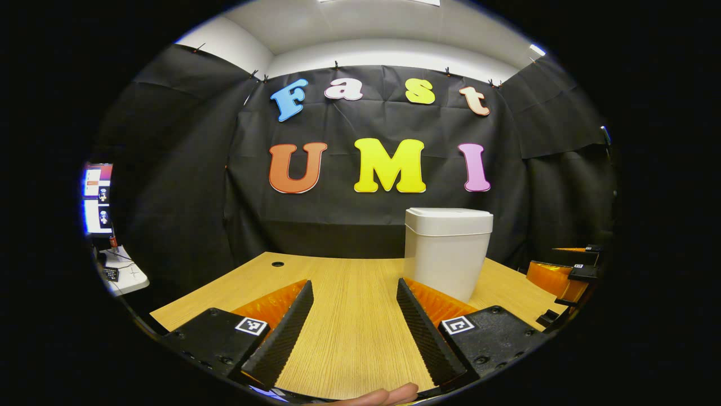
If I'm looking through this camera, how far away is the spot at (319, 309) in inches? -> About 14.9 inches.
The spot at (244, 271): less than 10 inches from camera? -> No.
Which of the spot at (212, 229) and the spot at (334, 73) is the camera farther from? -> The spot at (334, 73).
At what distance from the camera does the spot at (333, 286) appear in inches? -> About 20.2 inches.
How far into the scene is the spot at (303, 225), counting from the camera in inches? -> About 31.3 inches.
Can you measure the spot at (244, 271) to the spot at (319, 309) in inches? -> About 14.4 inches.
